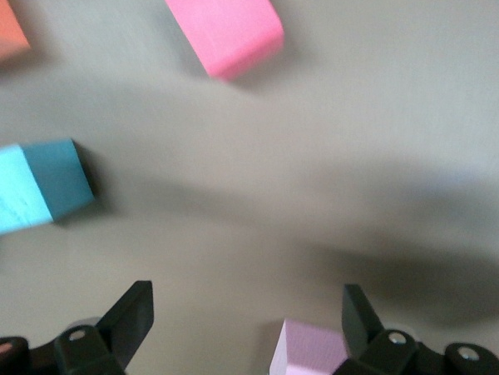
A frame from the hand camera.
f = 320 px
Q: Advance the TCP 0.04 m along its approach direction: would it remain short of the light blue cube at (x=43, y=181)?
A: yep
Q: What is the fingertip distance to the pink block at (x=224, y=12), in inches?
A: 7.0 in
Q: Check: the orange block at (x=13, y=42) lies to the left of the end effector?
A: yep
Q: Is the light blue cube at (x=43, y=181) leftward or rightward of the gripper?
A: left
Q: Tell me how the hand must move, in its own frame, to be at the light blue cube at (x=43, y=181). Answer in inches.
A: 6.5 in to the left; 2.1 in up; 3.5 in forward
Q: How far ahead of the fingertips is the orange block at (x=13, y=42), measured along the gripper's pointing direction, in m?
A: 0.108 m
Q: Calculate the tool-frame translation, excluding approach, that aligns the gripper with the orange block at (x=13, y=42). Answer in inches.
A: 7.7 in to the left; 6.4 in up
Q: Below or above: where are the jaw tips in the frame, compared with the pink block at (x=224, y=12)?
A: below
